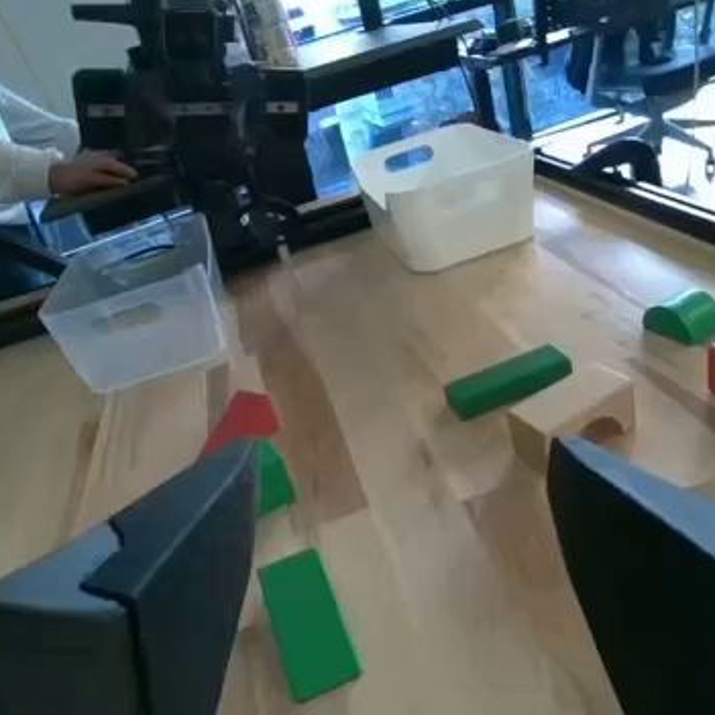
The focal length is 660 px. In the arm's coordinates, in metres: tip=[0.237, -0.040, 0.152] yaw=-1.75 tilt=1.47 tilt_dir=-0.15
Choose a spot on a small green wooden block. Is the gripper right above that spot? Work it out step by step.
Small green wooden block: pixel (687, 318)
Where the gripper would land: below the image
Gap right in the image ~ 0.165 m
Gap up in the image ~ 0.283 m
Image right, in the arm's axes = (cos(yaw), sin(yaw)) = (cos(-1.75), sin(-1.75)) = (-0.178, -0.984)
Image up, in the arm's axes = (-sin(yaw), cos(yaw)) = (0.984, -0.178)
Move = gap right * image right + gap up * image up = 0.165 * (-0.178, -0.984) + 0.283 * (0.984, -0.178) = (0.249, -0.213) m
New position = tip + move = (0.237, -0.040) + (0.249, -0.213) = (0.486, -0.253) m
Length of the move = sqrt(0.249**2 + (-0.213)**2) = 0.328 m
Lined up (within 0.02 m)? 0.328 >= 0.02, so no
